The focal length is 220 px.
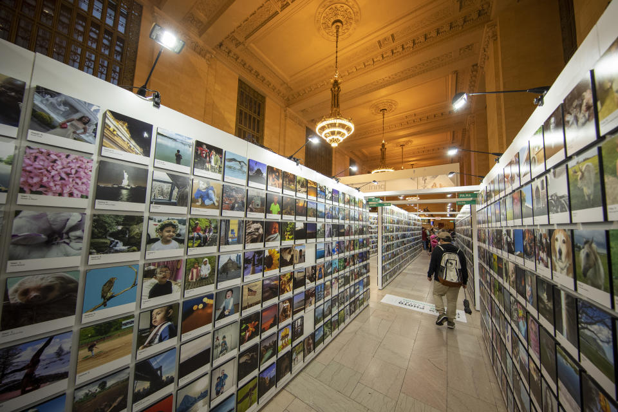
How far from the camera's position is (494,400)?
2.59m

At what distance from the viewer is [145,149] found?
154 cm

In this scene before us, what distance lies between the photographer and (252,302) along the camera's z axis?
2.29 m

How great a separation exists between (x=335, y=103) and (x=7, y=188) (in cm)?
643

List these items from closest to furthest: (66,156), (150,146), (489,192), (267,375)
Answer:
(66,156), (150,146), (267,375), (489,192)

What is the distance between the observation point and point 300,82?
848cm

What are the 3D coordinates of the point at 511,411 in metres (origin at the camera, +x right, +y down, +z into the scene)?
(2.11, 2.14, 2.25)

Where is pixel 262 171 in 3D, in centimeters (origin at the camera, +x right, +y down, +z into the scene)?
(-52, -39, 242)

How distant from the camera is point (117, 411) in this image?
1.38 meters

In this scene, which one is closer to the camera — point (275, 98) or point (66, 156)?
point (66, 156)

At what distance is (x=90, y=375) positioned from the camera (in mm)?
1272

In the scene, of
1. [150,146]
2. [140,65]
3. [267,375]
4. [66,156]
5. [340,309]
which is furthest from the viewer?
[140,65]

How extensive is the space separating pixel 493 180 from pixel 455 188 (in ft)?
11.1

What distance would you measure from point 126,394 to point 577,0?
686cm

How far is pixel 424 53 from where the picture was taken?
662 centimetres

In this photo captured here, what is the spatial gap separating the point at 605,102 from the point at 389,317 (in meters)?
4.90

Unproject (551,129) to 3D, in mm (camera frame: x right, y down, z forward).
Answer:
(1558, -490, 1390)

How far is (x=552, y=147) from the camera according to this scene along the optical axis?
54.2 inches

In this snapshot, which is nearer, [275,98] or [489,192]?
[489,192]

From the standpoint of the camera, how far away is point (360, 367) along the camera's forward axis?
313cm

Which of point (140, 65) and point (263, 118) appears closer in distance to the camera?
point (140, 65)

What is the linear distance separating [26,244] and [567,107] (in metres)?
2.97

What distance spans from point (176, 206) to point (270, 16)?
6.72 m
